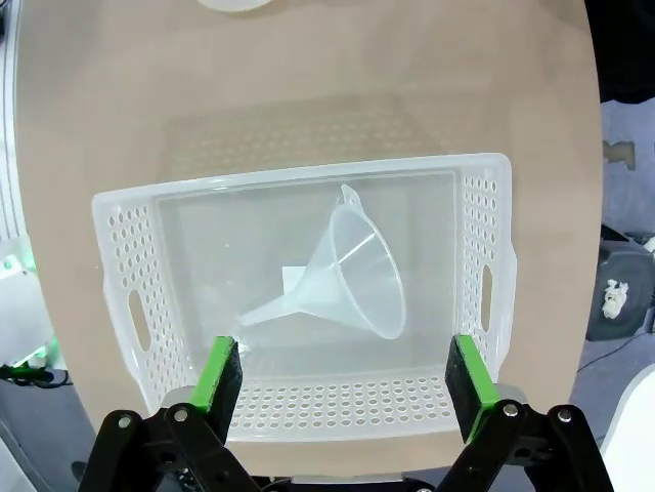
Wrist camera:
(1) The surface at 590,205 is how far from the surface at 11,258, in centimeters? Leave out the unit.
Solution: 79.4
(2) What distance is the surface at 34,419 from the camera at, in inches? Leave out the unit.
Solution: 57.2
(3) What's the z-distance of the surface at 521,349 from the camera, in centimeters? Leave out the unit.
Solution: 33.0
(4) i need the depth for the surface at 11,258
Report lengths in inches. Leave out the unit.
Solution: 17.7
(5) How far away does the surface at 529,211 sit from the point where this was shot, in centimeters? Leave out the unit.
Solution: 29.6
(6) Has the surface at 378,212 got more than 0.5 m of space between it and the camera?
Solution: No.
